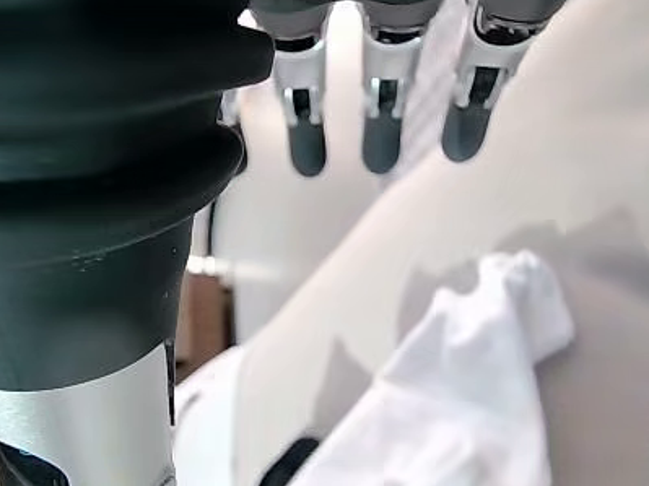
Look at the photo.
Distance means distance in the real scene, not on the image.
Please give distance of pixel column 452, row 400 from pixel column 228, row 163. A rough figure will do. Approximately 10 inches.
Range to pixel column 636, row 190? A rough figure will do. Approximately 13 inches.
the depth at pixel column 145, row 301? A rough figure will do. Approximately 3 inches.
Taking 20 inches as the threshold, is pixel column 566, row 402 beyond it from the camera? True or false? False.
